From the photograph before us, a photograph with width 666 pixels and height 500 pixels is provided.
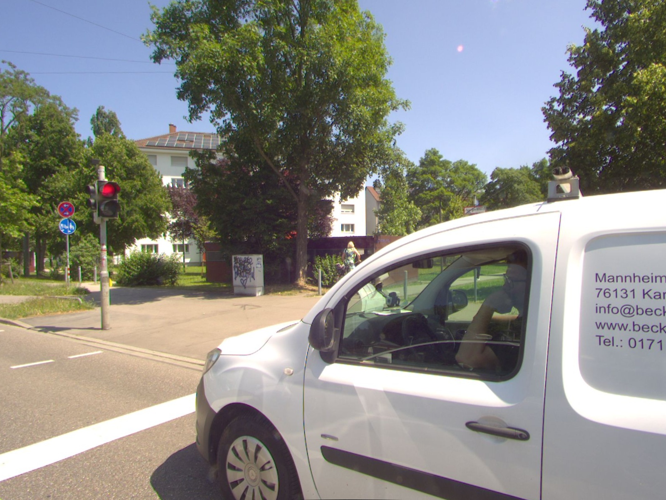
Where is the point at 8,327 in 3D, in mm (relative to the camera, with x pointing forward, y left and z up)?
(9436, 7272, -1674)

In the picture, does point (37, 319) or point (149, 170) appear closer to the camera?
point (37, 319)

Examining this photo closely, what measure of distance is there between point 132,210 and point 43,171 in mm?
14336

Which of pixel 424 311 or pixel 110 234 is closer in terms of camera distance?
pixel 424 311

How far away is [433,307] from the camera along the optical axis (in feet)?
10.9

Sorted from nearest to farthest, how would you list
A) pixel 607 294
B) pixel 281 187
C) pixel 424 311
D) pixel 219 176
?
pixel 607 294
pixel 424 311
pixel 219 176
pixel 281 187

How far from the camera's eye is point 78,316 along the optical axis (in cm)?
1052

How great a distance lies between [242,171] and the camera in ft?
58.0

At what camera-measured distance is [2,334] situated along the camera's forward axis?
8.51 metres

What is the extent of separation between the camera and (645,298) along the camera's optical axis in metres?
1.34

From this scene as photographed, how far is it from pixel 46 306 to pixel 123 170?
20.4 metres

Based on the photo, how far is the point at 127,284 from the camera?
65.9ft

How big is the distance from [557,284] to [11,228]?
22.3 metres

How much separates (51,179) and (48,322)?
96.2 ft

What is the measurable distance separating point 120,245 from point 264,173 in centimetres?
2014

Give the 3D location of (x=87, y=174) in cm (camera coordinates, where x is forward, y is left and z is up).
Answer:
(3099, 1810, 533)

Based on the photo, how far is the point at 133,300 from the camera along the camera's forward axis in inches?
528

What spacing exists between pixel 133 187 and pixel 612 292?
110 feet

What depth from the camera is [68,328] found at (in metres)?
8.98

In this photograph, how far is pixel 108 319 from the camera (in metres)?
8.88

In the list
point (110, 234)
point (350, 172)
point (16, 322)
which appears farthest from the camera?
point (110, 234)

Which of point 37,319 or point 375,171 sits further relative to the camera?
point 375,171

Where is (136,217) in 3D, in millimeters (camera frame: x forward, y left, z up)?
(28963, 13606, 2148)
